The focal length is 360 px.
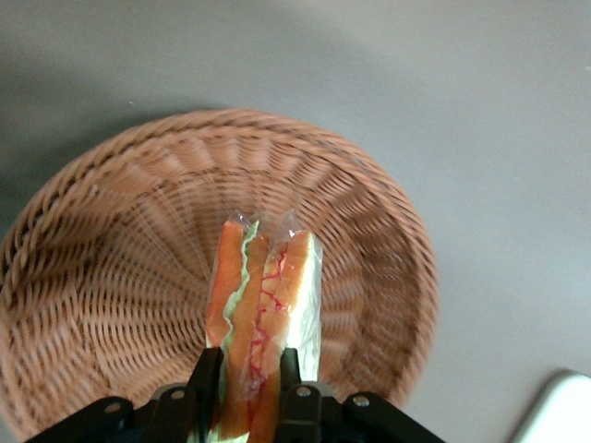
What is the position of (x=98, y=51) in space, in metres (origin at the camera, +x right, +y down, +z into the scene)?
(-0.124, -0.109, 0.221)

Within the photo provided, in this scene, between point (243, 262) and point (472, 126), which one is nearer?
point (243, 262)

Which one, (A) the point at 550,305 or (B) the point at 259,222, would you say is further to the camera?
(A) the point at 550,305

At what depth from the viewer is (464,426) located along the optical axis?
39.0 cm

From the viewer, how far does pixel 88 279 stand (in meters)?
0.243

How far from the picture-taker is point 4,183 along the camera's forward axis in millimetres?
226

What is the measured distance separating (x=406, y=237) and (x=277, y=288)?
112 mm

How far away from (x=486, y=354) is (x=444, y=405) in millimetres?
69

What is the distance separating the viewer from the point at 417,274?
0.849 feet

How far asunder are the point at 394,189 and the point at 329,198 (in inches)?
1.91

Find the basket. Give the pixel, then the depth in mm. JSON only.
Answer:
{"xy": [112, 278], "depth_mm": 245}

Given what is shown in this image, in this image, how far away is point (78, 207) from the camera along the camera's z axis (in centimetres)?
20.0

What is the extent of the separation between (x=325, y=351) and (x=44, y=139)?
254mm

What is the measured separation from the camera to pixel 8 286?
19.2 cm

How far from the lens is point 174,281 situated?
25.4 centimetres

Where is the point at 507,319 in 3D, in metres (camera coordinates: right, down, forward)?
(0.215, 0.096, 0.366)

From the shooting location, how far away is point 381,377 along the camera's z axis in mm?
289

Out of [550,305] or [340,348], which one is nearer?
[340,348]
